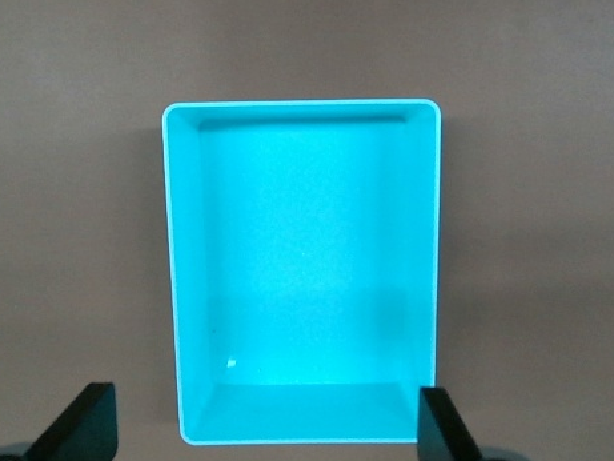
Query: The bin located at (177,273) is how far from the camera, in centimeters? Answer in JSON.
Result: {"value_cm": 45.3}
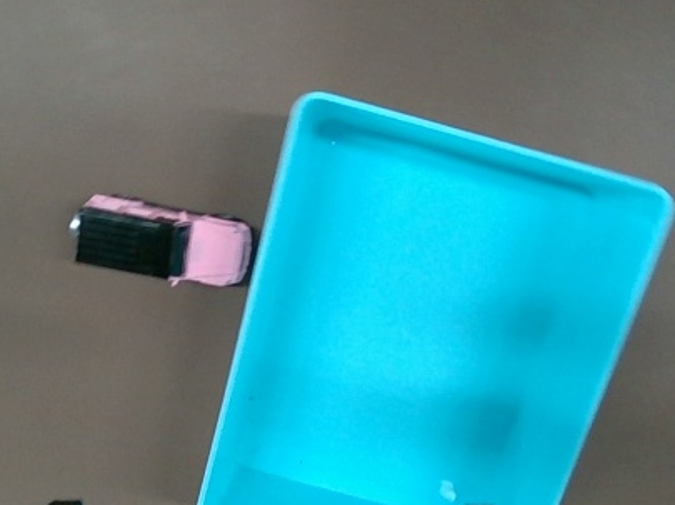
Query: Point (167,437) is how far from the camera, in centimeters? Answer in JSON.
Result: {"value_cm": 52.4}
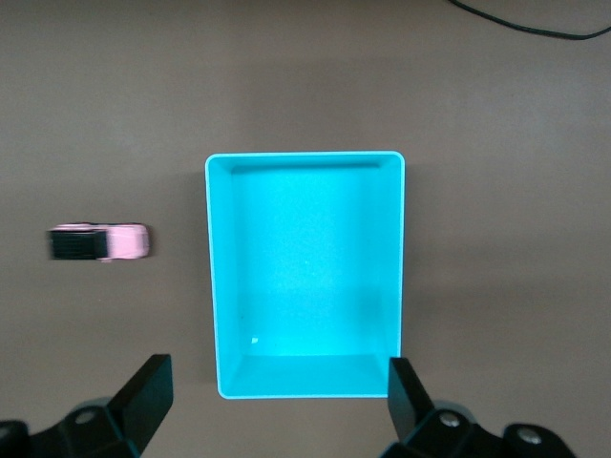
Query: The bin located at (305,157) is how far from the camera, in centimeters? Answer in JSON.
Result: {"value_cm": 46.2}
